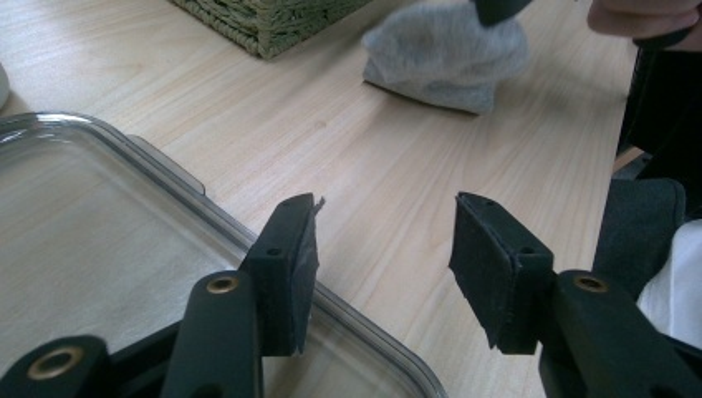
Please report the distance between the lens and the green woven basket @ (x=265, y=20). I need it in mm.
182mm

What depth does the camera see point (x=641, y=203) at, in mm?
281mm

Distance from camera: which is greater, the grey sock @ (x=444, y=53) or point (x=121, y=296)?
the grey sock @ (x=444, y=53)

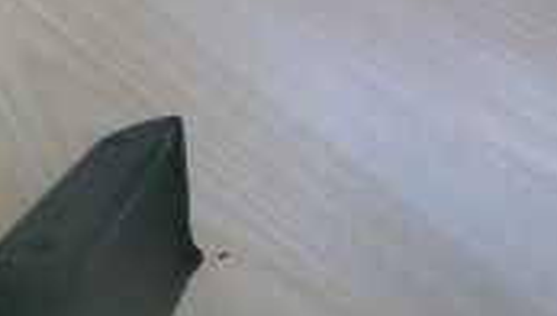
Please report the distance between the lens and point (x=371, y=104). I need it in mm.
154mm

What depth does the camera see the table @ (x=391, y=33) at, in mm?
159mm

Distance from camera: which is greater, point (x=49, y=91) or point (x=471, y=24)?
point (x=49, y=91)

